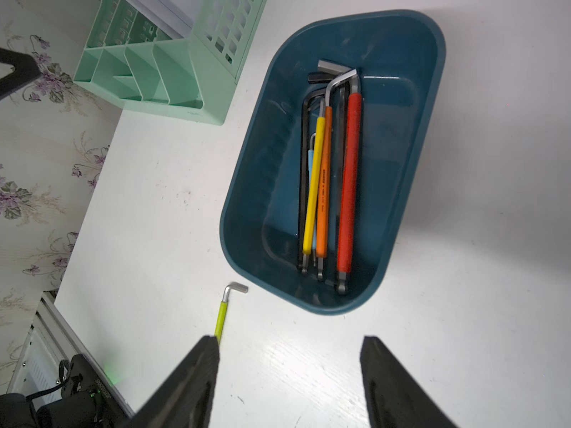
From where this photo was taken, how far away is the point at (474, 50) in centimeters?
23 centimetres.

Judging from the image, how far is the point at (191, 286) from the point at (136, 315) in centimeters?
12 centimetres.

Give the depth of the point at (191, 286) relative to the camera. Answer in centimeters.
34 centimetres.

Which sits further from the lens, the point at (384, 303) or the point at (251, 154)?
The point at (251, 154).

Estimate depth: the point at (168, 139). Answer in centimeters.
42 centimetres.

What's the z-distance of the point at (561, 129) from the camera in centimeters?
19 centimetres.

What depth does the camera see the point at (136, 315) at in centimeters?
37 centimetres.

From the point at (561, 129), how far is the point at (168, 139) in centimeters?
49 centimetres.

